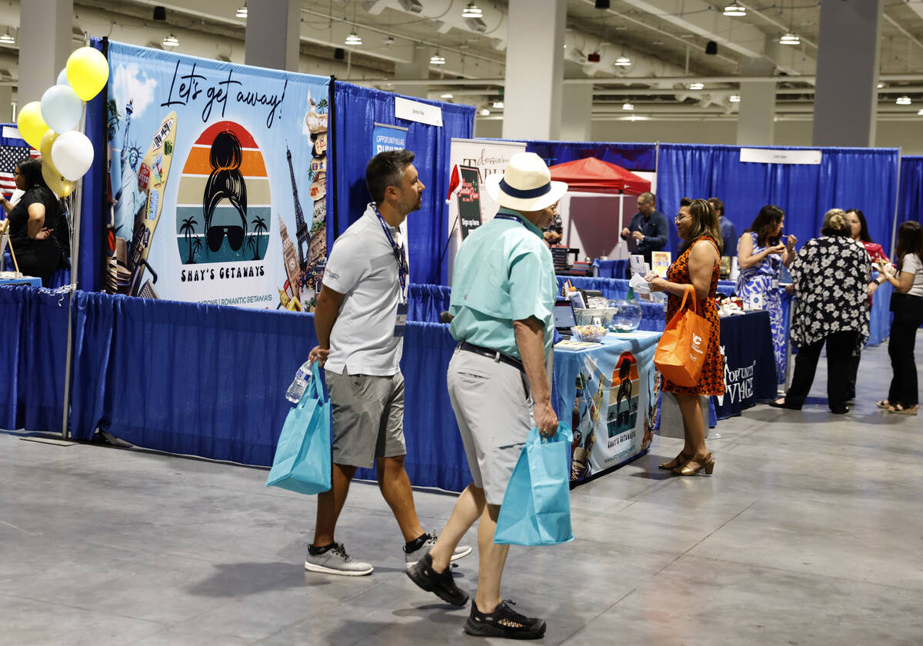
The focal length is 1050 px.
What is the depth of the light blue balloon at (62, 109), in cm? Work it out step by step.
Endpoints: (60, 84), (60, 133)
True size ~ 25.9 cm
Size in the image = 133 - 84 = 49 px
Depth = focal length * true size / size in the image = 1050 * 25.9 / 49 = 555.0 cm
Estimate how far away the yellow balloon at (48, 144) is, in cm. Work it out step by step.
Endpoints: (52, 129), (41, 157)
True size ~ 16.7 cm
Size in the image = sqrt((52 - 41)**2 + (157 - 129)**2) = 30 px
Depth = focal length * true size / size in the image = 1050 * 16.7 / 30 = 584.5 cm
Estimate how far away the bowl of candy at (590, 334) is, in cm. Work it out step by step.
Endpoints: (572, 331), (608, 331)
True size ~ 18.6 cm
Size in the image = 608 - 572 = 36 px
Depth = focal length * true size / size in the image = 1050 * 18.6 / 36 = 542.5 cm
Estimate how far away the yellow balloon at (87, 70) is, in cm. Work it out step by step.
Endpoints: (88, 46), (87, 101)
True size ~ 27.4 cm
Size in the image = sqrt((88 - 87)**2 + (101 - 46)**2) = 55 px
Depth = focal length * true size / size in the image = 1050 * 27.4 / 55 = 523.1 cm
